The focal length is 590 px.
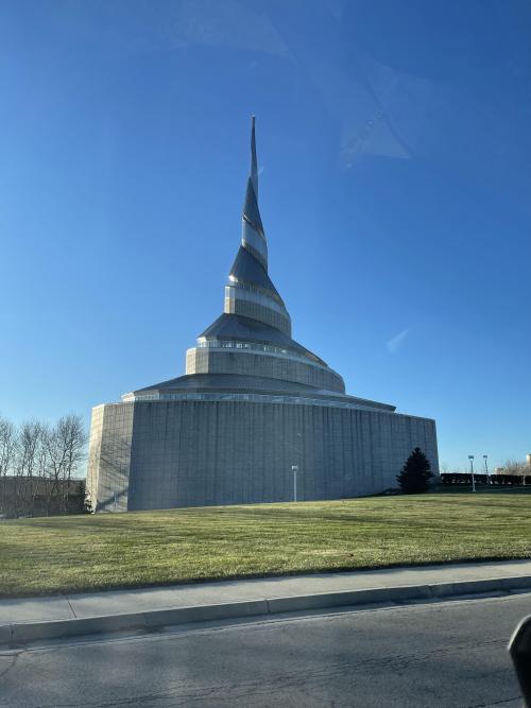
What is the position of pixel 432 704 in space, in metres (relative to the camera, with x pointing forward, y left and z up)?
(4.72, -1.35, -2.82)

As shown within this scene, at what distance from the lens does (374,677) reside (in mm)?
5305

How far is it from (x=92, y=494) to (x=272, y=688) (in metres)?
62.2

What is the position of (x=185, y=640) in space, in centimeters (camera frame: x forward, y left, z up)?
(675, 92, -330)

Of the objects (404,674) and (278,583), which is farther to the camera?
(278,583)

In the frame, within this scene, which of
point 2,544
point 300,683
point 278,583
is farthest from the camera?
point 2,544

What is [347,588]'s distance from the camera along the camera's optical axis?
896cm

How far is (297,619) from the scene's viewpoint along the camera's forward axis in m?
7.67

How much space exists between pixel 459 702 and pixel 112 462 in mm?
58855

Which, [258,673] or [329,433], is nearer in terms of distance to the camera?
[258,673]

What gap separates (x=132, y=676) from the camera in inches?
215

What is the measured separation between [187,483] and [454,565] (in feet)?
157

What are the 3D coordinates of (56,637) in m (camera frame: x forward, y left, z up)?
(6.98, 2.48, -3.38)

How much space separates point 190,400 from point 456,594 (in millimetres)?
51438

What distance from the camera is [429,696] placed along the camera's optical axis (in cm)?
487

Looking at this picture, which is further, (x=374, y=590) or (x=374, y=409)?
(x=374, y=409)

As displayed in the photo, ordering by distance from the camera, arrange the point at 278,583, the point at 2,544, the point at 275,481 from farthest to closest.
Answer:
the point at 275,481
the point at 2,544
the point at 278,583

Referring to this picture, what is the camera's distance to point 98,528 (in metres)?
17.8

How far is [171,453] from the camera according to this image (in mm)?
58219

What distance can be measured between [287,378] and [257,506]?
140 ft

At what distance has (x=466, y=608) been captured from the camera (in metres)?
8.18

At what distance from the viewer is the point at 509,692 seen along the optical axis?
16.3ft

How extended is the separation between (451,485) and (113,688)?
6248 cm
